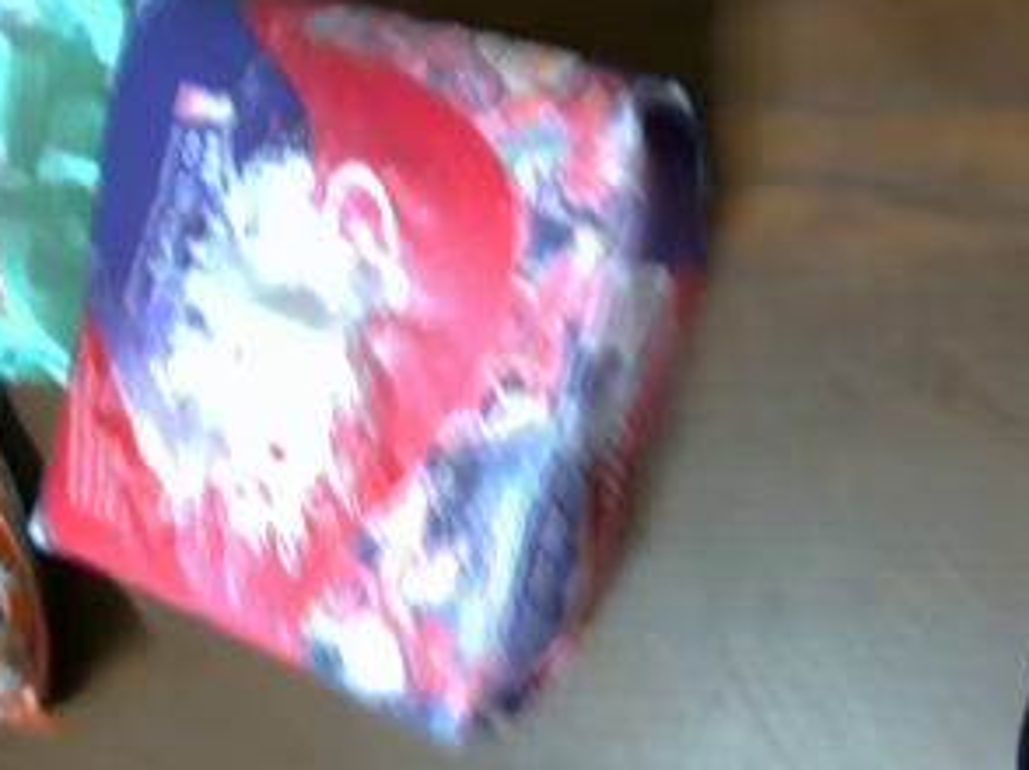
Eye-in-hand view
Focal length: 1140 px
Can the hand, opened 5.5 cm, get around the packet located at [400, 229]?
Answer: no
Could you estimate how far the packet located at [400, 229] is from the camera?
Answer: around 19.7 cm
